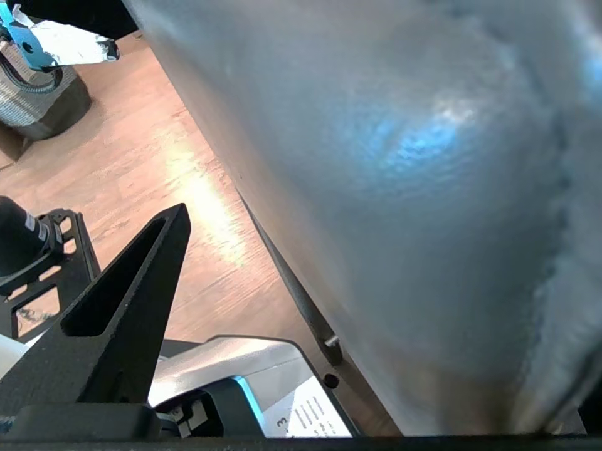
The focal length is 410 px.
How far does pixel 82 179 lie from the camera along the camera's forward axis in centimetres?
157.6

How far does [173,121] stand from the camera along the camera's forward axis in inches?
64.25

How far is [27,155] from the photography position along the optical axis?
184.4 centimetres

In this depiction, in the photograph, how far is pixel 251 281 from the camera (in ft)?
3.31

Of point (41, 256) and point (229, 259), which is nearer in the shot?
point (41, 256)

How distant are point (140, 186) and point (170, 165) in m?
0.12

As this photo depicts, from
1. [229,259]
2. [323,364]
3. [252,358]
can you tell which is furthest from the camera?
[229,259]

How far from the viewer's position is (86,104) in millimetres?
1881

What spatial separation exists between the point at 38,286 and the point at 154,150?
111.7cm

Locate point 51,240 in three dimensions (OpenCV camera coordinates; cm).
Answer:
(-31.8, 2.0, 52.4)

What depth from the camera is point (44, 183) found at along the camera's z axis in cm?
164.4

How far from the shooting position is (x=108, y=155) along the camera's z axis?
1631 millimetres

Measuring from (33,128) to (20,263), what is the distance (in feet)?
4.85

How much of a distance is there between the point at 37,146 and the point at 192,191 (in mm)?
1046

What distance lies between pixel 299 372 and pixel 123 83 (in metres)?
1.92

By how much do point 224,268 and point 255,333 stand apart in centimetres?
22.1

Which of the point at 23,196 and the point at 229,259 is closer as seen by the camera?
the point at 229,259

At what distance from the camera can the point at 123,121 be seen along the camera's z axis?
177.1 cm

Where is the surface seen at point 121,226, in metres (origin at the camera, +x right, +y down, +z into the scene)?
(-0.574, 0.003, 1.313)

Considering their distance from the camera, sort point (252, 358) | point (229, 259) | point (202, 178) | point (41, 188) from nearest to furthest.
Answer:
point (252, 358) → point (229, 259) → point (202, 178) → point (41, 188)

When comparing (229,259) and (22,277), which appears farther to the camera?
(229,259)

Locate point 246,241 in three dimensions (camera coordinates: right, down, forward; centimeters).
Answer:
(-14.5, 4.3, 110.0)

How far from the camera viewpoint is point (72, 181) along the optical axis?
1592 mm
